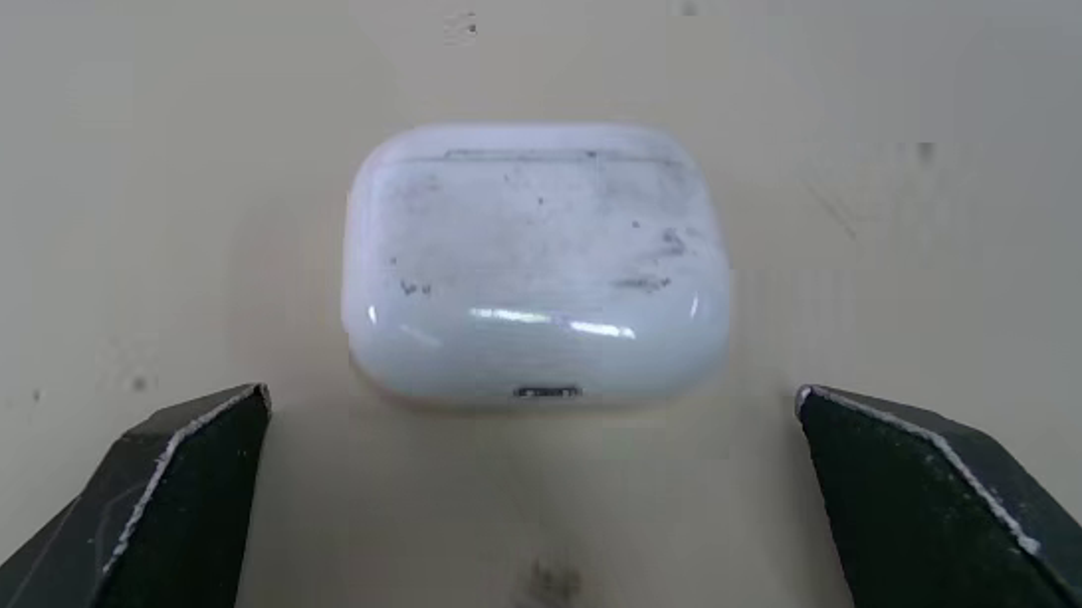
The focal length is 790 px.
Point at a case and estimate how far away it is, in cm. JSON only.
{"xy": [536, 268], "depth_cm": 9.6}
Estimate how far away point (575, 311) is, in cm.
9.7
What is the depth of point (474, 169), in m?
0.104
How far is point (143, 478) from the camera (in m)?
0.070
